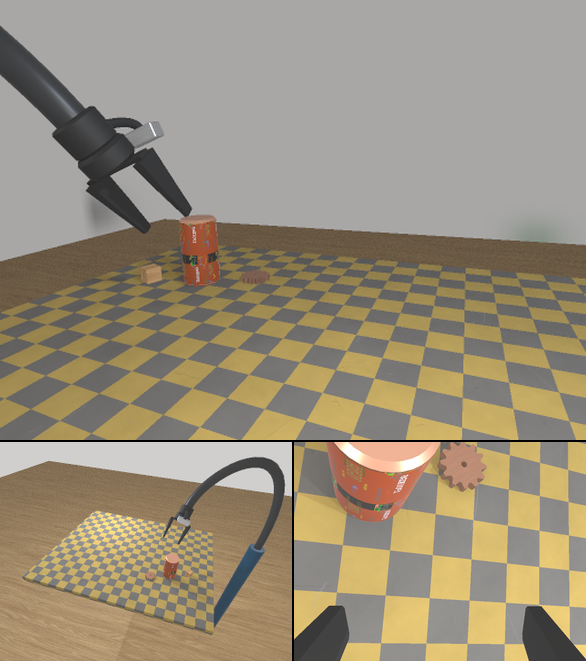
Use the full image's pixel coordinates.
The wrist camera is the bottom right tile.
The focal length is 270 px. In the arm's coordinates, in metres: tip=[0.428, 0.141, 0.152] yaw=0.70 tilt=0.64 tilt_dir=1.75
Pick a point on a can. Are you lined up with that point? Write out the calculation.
Can: at (376, 475)
Going straight down, the gripper lands at: (391, 603)
Offset right in the picture ≈ -0.026 m
Offset up in the picture ≈ 0.075 m
Picture right, in the arm's axes = (cos(yaw), sin(yaw)) = (cos(0.70), sin(0.70)) = (0.765, 0.644)
Picture up, in the arm's axes = (-sin(yaw), cos(yaw)) = (-0.644, 0.765)
Move = offset right × picture right + offset up × picture up = -0.026 × (0.765, 0.644) + 0.075 × (-0.644, 0.765) = (-0.068, 0.041) m
Goal = tip + move = (0.428, 0.141) + (-0.068, 0.041) = (0.360, 0.182) m
Length of the move = √((-0.068)² + 0.041²) = 0.079 m
Lined up (within 0.02 m)? 0.079 ≥ 0.02, so no
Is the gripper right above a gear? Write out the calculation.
Gear: at (462, 466)
Going straight down, the gripper lands at: (391, 603)
Offset right in the picture ≈ 0.068 m
Offset up in the picture ≈ 0.140 m
Picture right, in the arm's axes = (cos(yaw), sin(yaw)) = (cos(0.70), sin(0.70)) = (0.765, 0.644)
Picture up, in the arm's axes = (-sin(yaw), cos(yaw)) = (-0.644, 0.765)
Move = offset right × picture right + offset up × picture up = 0.068 × (0.765, 0.644) + 0.140 × (-0.644, 0.765) = (-0.038, 0.151) m
Goal = tip + move = (0.428, 0.141) + (-0.038, 0.151) = (0.390, 0.292) m
Length of the move = √((-0.038)² + 0.151²) = 0.156 m
Lined up (within 0.02 m)? 0.156 ≥ 0.02, so no
